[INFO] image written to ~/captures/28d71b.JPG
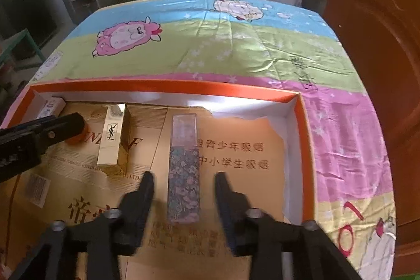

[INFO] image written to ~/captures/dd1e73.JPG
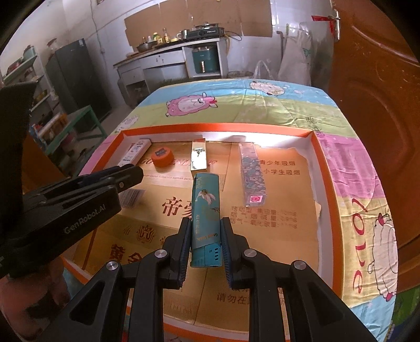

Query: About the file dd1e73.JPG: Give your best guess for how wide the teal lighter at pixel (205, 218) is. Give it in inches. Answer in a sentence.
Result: A gripper closing on the teal lighter at pixel (205, 218) needs an opening of about 0.8 in.
